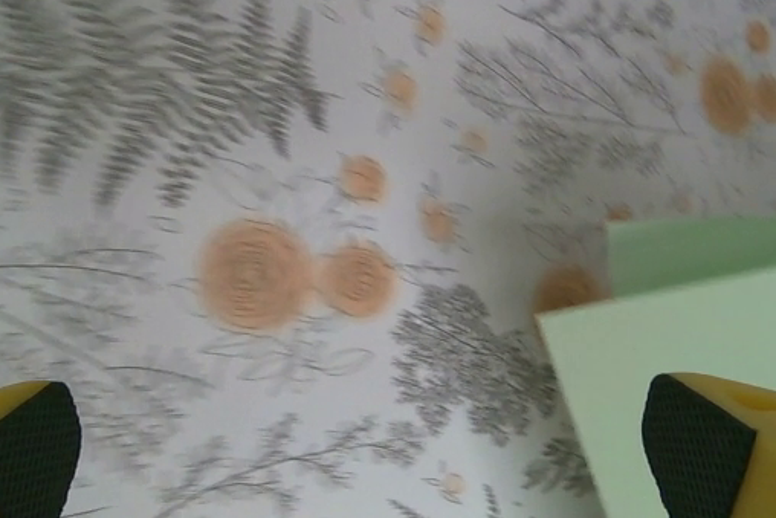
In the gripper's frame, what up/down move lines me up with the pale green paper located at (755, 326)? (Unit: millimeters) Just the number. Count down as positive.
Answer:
44
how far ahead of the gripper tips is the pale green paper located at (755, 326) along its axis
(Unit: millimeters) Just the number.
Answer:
73
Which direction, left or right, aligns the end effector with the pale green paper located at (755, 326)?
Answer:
right
